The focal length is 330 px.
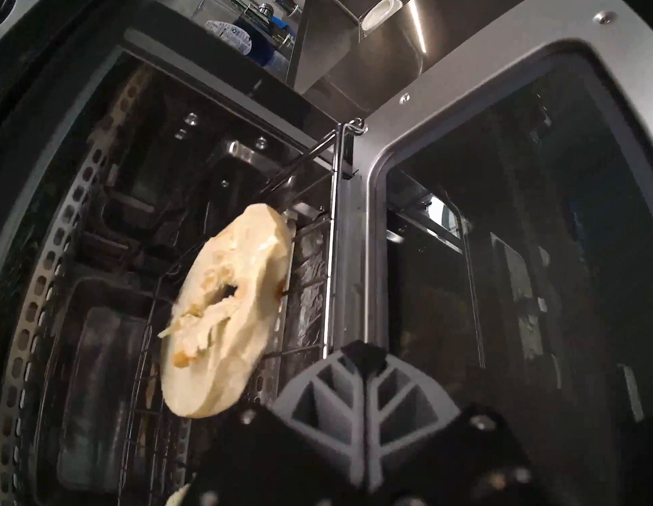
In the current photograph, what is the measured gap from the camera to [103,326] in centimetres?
35.8

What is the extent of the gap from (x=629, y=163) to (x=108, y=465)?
1.578ft

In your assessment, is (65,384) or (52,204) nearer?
(52,204)

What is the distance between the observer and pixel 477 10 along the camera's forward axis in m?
0.299

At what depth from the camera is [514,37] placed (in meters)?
0.154

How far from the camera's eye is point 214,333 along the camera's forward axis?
0.152 m

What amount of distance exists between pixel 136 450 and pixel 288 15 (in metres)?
1.056

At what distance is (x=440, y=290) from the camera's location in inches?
8.50

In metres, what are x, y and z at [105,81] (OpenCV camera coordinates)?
(-0.106, -0.081, 0.145)

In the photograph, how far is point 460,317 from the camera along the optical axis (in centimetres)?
19.8

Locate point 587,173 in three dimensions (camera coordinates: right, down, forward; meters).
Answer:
(0.120, -0.038, 0.131)

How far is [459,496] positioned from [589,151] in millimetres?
154

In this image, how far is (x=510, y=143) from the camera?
0.174m

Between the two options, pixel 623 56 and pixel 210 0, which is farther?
pixel 210 0

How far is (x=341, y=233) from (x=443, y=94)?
0.341ft

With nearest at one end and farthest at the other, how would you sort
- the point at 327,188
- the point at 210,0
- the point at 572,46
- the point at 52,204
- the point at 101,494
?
the point at 572,46 → the point at 52,204 → the point at 327,188 → the point at 101,494 → the point at 210,0

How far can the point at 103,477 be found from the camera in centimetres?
30.0

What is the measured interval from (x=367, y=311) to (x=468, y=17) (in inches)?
13.13

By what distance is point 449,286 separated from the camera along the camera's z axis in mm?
211

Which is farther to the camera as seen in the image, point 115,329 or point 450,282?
point 115,329

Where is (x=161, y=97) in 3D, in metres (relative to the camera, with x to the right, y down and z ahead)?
(-0.093, -0.087, 0.179)

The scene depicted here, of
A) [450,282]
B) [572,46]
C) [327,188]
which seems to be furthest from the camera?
[327,188]

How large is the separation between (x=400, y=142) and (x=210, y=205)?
0.514 ft
